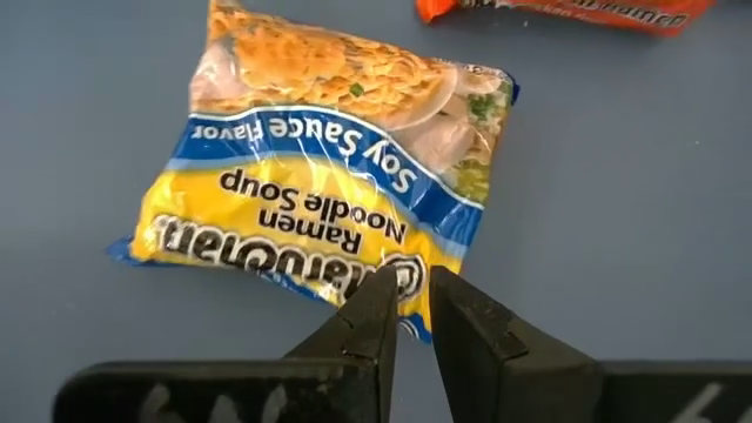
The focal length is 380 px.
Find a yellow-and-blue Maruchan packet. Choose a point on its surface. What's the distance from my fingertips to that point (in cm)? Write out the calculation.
Where the fingertips would meet: pixel (414, 281), depth ~ 11.0 cm
Yellow-and-blue Maruchan packet: pixel (320, 186), depth ~ 13.3 cm
Forward = object depth - fingertip depth = 13.3 - 11.0 = 2.3 cm
Right of the fingertips ~ -3.1 cm
Down from the fingertips ~ -2.9 cm
Total distance = sqrt(forward**2 + right**2 + down**2) = sqrt(2.3**2 + (-3.1)**2 + (-2.9)**2) = 4.8 cm
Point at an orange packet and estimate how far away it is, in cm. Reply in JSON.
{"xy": [659, 17], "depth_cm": 16.4}
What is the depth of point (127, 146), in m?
0.166
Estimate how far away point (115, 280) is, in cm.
15.8
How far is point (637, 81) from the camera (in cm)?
18.0
